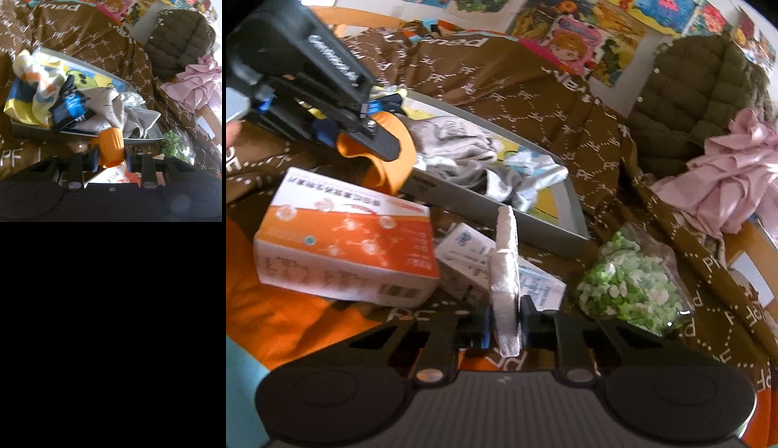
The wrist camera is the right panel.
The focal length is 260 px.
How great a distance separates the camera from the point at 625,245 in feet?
0.878

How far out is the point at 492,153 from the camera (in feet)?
0.994

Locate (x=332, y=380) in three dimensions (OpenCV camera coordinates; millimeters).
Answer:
(-43, 35, 46)

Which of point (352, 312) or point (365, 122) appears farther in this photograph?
point (352, 312)

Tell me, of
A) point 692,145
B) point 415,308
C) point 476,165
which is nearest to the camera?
point 415,308

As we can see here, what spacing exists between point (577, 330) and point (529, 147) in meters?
0.427

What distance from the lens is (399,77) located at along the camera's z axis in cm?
44.6

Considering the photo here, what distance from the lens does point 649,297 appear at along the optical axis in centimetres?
22.4

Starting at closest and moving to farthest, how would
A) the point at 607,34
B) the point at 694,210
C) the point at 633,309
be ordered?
1. the point at 633,309
2. the point at 694,210
3. the point at 607,34

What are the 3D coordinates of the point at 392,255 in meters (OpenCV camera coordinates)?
(-0.073, 0.010, 0.155)

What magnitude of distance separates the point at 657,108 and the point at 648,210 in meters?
0.493

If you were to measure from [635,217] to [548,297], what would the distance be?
0.335 m

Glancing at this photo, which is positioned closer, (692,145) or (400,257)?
(400,257)

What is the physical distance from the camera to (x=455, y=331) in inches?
3.18

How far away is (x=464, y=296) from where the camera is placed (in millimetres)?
202

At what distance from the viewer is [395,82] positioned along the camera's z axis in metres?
0.440

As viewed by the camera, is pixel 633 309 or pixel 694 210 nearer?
pixel 633 309

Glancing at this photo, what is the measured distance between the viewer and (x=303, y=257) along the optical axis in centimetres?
11.3

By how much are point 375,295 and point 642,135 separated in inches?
32.22

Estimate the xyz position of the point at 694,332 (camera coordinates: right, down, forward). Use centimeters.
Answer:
(22.7, 11.2, 23.1)

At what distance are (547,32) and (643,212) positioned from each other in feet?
2.956

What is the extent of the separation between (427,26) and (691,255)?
108.5cm

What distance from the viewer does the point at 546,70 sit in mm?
580
